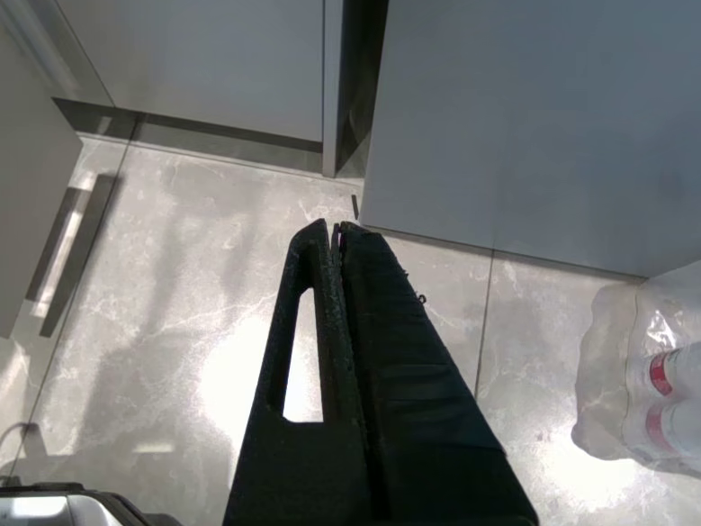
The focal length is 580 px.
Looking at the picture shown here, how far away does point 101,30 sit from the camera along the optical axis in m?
0.611

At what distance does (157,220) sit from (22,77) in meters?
0.250

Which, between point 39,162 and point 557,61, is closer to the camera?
point 557,61

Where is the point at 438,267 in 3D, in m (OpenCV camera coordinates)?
(0.114, 0.007, 0.780)

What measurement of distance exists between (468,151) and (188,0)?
310 millimetres

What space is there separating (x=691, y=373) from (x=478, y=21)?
0.454 m

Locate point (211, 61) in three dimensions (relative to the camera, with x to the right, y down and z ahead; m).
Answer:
(-0.156, -0.224, 0.634)

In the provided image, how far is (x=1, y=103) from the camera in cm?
58.4

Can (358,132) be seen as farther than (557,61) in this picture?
Yes

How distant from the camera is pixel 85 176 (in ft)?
2.639

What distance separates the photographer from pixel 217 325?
74.8 centimetres

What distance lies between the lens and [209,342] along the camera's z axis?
0.742 metres

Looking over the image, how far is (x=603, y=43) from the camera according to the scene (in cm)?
42.6

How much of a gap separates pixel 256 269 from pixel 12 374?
0.349 m

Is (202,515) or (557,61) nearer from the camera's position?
(557,61)

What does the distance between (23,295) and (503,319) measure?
1.994 feet

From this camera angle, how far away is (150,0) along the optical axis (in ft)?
1.829

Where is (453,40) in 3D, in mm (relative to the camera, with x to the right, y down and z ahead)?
(77, -167, 444)

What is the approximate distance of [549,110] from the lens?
501 mm

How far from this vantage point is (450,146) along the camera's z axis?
0.575m

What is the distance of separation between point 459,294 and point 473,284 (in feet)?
0.079
